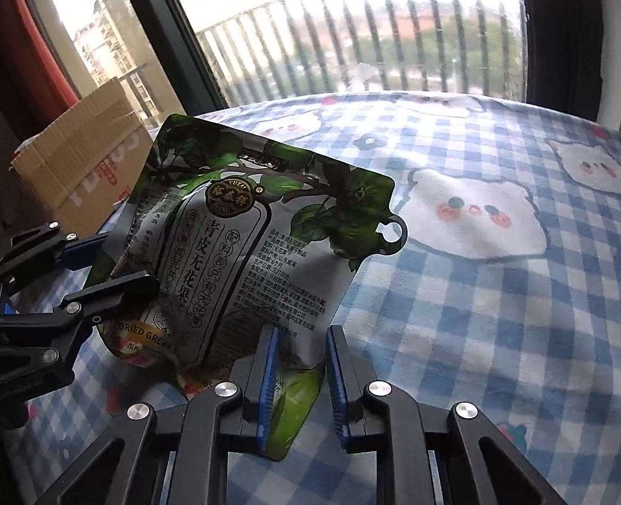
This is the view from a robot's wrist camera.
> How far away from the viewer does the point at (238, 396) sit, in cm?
The camera is 7 cm from the point at (238, 396).
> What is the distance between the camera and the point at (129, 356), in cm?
Approximately 13 cm.
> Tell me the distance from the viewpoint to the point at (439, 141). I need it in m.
0.21 m or so.
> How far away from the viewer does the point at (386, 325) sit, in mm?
Somewhere near 125 mm.
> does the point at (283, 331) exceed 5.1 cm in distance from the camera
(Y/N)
Y.
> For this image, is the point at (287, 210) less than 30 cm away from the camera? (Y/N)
Y.
